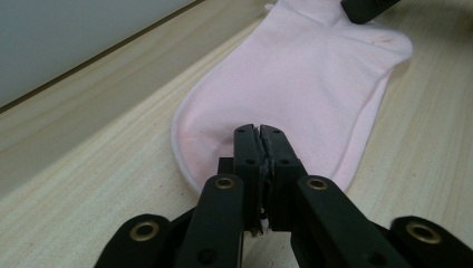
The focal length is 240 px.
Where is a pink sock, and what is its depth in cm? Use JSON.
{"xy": [299, 80], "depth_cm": 13.6}
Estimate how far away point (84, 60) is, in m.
0.135
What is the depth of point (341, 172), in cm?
11.3
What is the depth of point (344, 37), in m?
0.164
